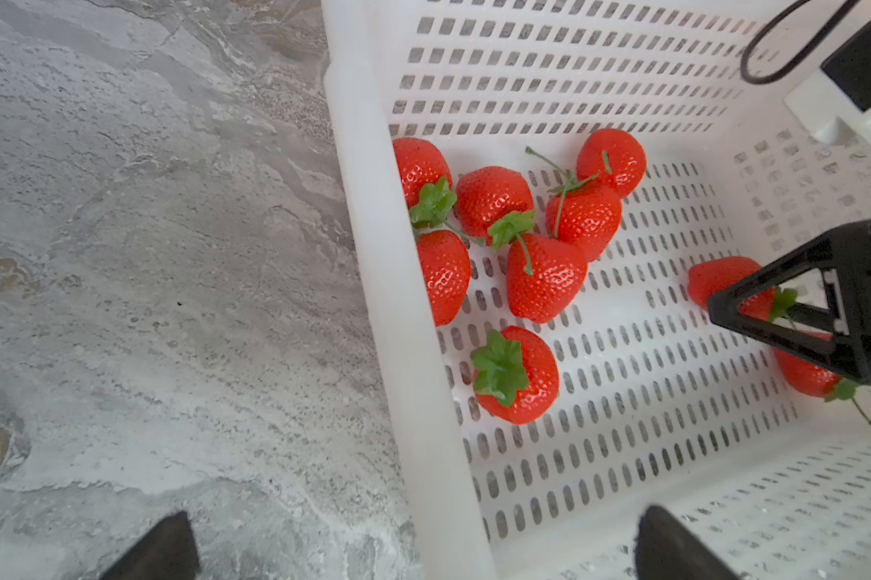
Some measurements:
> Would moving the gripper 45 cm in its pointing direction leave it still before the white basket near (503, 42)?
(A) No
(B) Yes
(A)
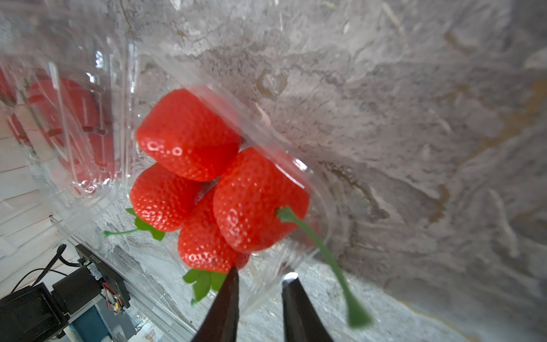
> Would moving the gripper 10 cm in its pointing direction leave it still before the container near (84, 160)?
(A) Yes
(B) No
(B)
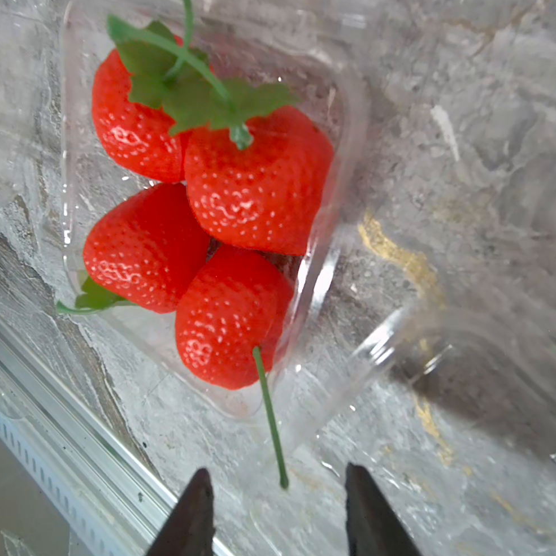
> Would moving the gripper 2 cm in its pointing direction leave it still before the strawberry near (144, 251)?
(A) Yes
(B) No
(A)
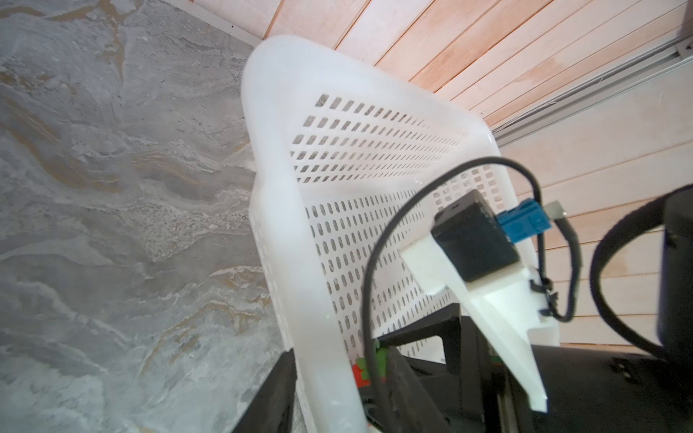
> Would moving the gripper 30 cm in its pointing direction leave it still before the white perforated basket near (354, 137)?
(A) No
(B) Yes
(A)
